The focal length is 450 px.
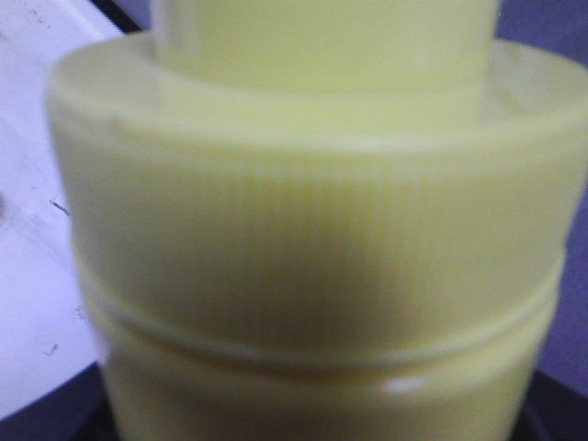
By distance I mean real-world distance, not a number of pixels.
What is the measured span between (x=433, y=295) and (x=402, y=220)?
18 millimetres

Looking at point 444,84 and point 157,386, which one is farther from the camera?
point 444,84

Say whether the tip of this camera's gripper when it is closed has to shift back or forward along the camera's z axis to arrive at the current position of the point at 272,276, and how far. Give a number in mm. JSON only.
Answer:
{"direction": "back", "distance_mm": 28}

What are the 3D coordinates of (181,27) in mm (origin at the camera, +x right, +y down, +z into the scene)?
(-34, -57, 141)

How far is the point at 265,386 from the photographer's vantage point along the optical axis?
7.5 centimetres

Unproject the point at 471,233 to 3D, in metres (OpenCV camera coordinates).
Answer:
(0.052, 0.007, 0.130)

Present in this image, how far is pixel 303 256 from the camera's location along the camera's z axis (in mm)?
90

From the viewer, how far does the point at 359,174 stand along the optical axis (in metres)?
0.103

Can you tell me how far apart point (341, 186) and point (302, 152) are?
0.011 m

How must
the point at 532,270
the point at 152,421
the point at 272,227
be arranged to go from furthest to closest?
the point at 532,270
the point at 272,227
the point at 152,421

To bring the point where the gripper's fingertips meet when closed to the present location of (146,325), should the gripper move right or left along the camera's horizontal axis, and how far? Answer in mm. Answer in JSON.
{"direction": "left", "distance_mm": 32}

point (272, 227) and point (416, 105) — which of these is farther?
point (416, 105)

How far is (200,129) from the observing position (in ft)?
0.366

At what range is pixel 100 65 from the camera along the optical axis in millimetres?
191

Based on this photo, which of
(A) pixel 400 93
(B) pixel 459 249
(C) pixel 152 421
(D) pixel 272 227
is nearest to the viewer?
(C) pixel 152 421

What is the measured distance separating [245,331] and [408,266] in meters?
0.039

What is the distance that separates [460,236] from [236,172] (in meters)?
0.063

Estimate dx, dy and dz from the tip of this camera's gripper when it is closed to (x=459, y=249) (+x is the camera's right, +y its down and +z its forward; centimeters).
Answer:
(4.1, -2.2, 0.3)

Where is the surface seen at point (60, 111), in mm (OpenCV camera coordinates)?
(-78, -33, 155)

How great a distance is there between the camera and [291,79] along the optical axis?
12.8 centimetres

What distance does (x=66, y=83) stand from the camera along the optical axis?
19.2 centimetres

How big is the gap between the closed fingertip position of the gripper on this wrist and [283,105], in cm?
6.0

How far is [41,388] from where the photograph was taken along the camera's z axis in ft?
0.859

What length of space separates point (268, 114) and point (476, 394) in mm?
76

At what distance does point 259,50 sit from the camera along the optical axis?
12.7 cm

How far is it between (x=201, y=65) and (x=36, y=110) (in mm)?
215

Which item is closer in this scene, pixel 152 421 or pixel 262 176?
pixel 152 421
